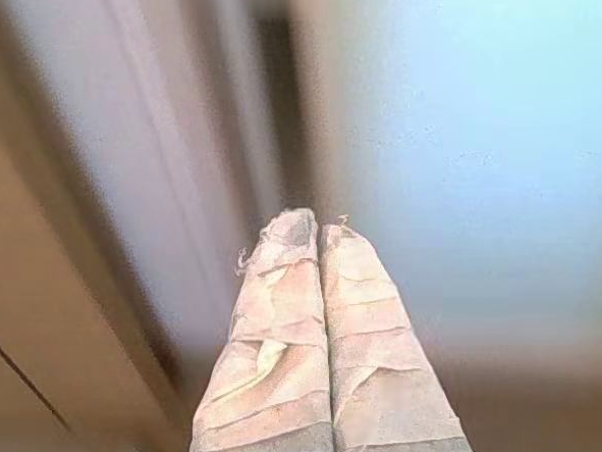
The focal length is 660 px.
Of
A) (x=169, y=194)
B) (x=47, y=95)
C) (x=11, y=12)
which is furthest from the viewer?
(x=169, y=194)

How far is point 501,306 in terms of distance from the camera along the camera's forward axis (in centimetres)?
76.0

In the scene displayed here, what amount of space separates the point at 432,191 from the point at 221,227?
8.16 inches

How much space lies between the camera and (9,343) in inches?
26.87

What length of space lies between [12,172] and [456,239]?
43.0cm

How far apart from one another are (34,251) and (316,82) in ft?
0.917

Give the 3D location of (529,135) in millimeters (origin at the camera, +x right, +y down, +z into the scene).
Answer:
(193, -76, 589)

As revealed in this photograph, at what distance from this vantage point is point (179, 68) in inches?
20.82

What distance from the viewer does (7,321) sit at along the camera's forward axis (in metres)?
0.648

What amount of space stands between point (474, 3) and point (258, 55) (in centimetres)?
17.1

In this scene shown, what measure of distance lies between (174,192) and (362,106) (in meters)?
0.190

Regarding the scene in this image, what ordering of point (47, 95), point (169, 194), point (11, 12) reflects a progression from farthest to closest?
point (169, 194) > point (47, 95) > point (11, 12)

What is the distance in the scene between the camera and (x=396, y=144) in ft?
2.034

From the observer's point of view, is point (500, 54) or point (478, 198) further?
point (478, 198)

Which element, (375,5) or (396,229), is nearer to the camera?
(375,5)

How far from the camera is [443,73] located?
0.561m

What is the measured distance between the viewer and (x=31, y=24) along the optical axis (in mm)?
506

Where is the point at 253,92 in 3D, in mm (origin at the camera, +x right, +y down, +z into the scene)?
(-43, -118, 596)

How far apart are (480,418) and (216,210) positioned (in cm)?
48.8

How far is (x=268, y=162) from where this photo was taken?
2.072 ft

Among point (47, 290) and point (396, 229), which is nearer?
point (47, 290)

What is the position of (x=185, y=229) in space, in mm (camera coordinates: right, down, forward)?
(-117, 3, 669)

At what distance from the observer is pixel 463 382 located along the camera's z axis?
2.991 feet
